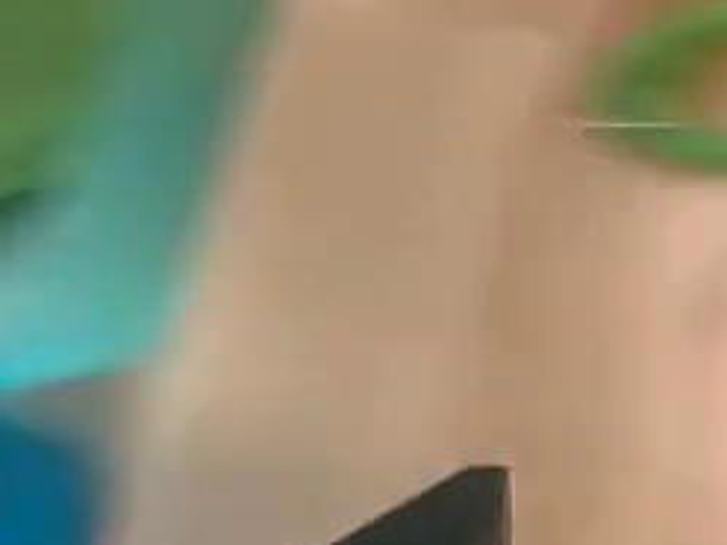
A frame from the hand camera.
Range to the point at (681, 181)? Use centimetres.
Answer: 23.5 centimetres
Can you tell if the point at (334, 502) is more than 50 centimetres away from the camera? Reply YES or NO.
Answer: NO
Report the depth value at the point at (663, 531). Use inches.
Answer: 8.5 inches
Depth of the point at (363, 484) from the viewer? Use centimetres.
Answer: 23.5 centimetres
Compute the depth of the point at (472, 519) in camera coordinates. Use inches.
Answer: 3.7 inches
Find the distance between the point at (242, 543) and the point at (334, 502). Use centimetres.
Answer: 2.4 centimetres
